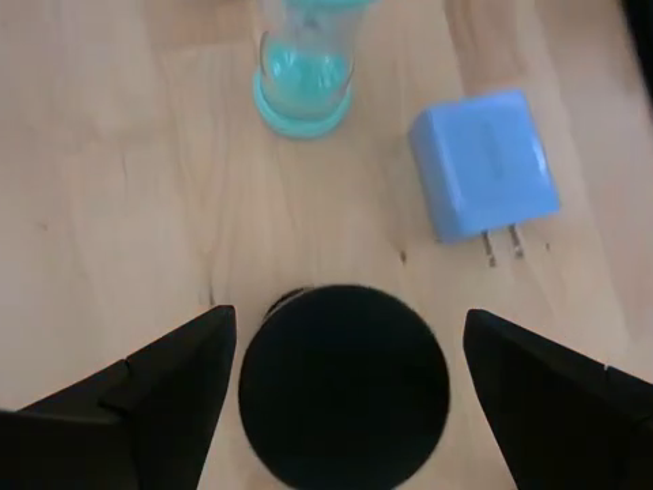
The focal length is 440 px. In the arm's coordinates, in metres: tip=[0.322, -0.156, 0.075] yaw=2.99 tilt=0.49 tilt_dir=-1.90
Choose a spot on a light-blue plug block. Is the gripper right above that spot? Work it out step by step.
Light-blue plug block: at (484, 162)
Where the gripper would land: (313, 319)
Gap right in the image ≈ 0.065 m
Gap up in the image ≈ 0.060 m
Image right, in the arm's axes = (cos(yaw), sin(yaw)) = (cos(2.99), sin(2.99)) = (-0.989, 0.151)
Image up, in the arm's axes = (-sin(yaw), cos(yaw)) = (-0.151, -0.989)
Move = gap right × image right + gap up × image up = 0.065 × (-0.989, 0.151) + 0.060 × (-0.151, -0.989) = (-0.073, -0.050) m
Target = tip + move = (0.322, -0.156) + (-0.073, -0.050) = (0.249, -0.206) m
Length of the move = √((-0.073)² + (-0.050)²) = 0.088 m
Lined up (within 0.02 m)? 0.088 ≥ 0.02, so no
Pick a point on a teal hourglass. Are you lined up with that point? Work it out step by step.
Teal hourglass: at (306, 82)
Where the gripper would land: (313, 319)
Gap right in the image ≈ -0.006 m
Gap up in the image ≈ 0.087 m
Image right, in the arm's axes = (cos(yaw), sin(yaw)) = (cos(2.99), sin(2.99)) = (-0.989, 0.151)
Image up, in the arm's axes = (-sin(yaw), cos(yaw)) = (-0.151, -0.989)
Move = gap right × image right + gap up × image up = -0.006 × (-0.989, 0.151) + 0.087 × (-0.151, -0.989) = (-0.007, -0.087) m
Target = tip + move = (0.322, -0.156) + (-0.007, -0.087) = (0.315, -0.243) m
Length of the move = √((-0.007)² + (-0.087)²) = 0.087 m
Lined up (within 0.02 m)? 0.087 ≥ 0.02, so no
